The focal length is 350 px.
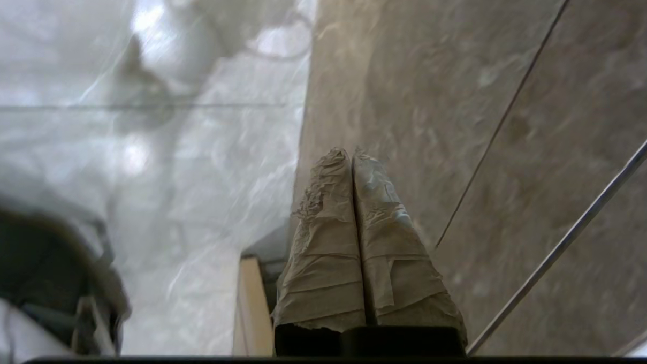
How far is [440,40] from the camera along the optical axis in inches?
12.34

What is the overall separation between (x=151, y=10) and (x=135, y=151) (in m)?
0.266

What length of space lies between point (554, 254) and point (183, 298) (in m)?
1.027

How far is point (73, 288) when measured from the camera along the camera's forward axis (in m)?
0.685

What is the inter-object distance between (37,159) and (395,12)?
64.8 cm

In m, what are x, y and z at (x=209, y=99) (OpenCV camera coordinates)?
(-0.214, -0.155, 0.644)

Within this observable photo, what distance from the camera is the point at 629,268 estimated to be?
0.184m

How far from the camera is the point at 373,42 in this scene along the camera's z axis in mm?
434

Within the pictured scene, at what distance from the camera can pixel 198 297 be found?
3.435 feet

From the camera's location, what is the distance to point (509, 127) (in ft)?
0.820

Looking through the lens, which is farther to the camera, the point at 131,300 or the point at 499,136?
the point at 131,300

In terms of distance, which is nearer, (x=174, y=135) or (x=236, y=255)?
(x=174, y=135)

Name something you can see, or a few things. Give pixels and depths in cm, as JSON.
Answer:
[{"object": "floor", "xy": [136, 176], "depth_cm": 69.2}]

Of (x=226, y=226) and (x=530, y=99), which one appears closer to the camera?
(x=530, y=99)

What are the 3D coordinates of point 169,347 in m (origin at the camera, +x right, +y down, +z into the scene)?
(-0.533, 0.570, 1.172)

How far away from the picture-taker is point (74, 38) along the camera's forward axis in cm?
50.8

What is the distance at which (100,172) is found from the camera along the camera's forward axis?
25.97 inches

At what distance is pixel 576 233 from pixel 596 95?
8.2cm
